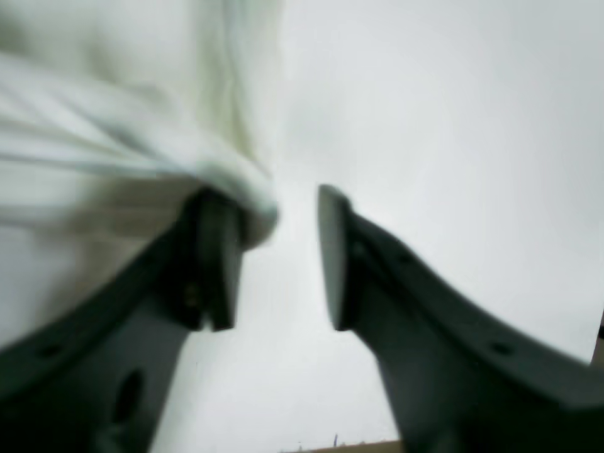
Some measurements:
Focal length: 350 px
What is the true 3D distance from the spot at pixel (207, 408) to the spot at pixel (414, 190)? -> roughly 19 centimeters
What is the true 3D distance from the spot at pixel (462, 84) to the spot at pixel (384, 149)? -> roughly 8 centimeters
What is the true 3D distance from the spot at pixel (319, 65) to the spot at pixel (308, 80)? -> roughly 1 centimeter
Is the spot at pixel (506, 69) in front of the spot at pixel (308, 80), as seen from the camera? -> No.
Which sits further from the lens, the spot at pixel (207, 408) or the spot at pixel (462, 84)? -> The spot at pixel (462, 84) is farther.
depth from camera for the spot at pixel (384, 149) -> Depth: 22 centimeters.
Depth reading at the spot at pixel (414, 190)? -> Close to 24 centimeters.
